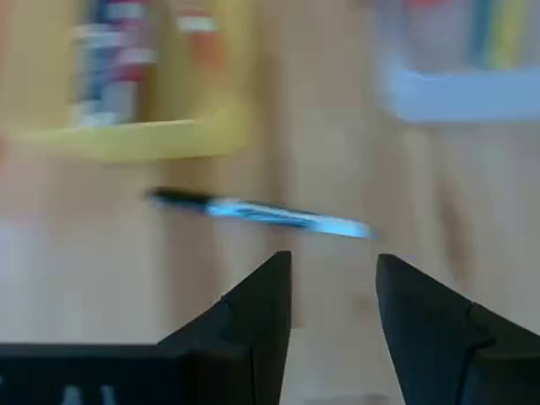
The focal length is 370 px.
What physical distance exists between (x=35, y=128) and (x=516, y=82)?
0.308m

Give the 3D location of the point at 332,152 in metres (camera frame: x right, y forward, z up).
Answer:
(0.041, 0.241, 0.032)

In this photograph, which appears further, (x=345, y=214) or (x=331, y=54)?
(x=331, y=54)

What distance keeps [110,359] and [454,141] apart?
24.0cm

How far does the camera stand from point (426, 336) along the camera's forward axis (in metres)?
0.071

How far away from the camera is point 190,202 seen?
24.8 centimetres

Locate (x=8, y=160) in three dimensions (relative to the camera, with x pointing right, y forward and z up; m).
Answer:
(-0.184, 0.282, 0.029)

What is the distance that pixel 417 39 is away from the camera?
0.247 metres

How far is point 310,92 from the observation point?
0.833ft

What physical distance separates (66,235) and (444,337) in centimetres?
25.7

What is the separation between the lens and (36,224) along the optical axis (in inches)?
10.50

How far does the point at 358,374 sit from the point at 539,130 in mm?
187

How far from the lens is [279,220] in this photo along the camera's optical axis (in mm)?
235

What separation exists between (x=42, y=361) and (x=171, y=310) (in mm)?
211

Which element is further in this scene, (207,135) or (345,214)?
(345,214)

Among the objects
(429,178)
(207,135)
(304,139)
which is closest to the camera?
(207,135)

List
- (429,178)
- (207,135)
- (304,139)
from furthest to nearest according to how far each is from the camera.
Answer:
(304,139), (429,178), (207,135)

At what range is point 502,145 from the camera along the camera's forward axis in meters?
0.222

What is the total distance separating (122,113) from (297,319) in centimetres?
17.7

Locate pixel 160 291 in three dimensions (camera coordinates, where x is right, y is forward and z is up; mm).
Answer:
(-68, 240, -56)

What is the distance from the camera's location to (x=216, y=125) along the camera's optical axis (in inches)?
7.43

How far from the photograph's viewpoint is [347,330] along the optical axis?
0.215m

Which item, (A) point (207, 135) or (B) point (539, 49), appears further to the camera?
(B) point (539, 49)
